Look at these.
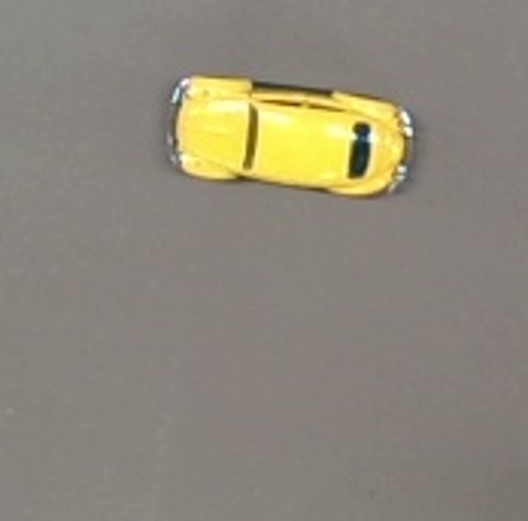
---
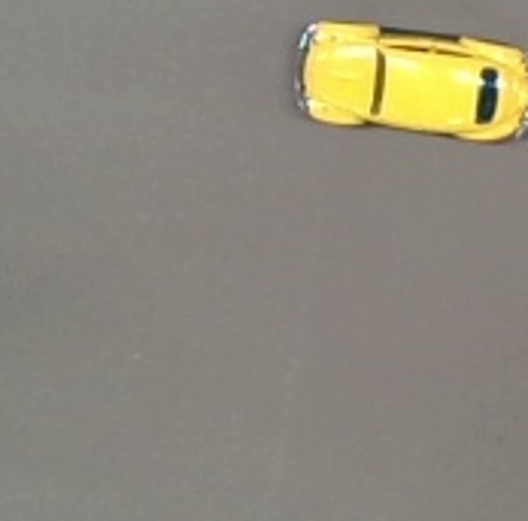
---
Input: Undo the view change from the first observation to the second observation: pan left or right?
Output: right
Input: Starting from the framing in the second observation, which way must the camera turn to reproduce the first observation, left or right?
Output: right
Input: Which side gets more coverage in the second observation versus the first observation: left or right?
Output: left
